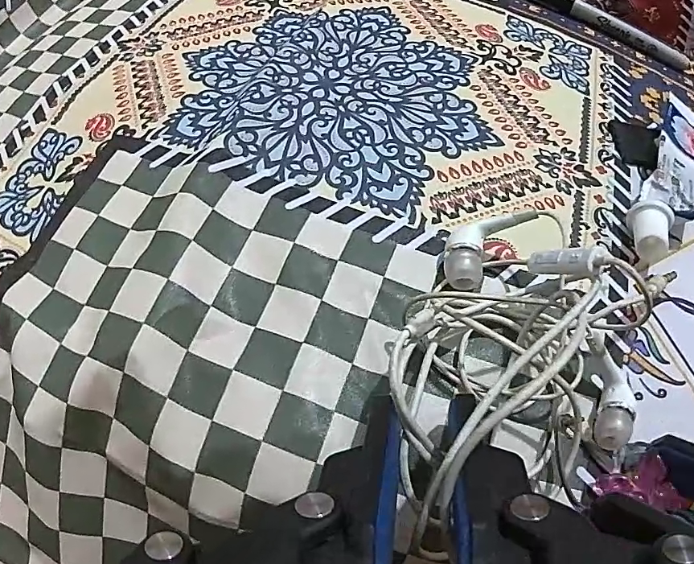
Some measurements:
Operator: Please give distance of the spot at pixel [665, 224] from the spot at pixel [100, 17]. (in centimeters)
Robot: 29
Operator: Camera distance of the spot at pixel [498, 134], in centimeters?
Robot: 19
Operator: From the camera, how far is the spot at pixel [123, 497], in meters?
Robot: 0.13
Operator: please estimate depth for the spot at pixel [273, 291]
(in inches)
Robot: 6
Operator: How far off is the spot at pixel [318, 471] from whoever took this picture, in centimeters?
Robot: 12
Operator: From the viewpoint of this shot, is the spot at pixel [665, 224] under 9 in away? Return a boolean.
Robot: true
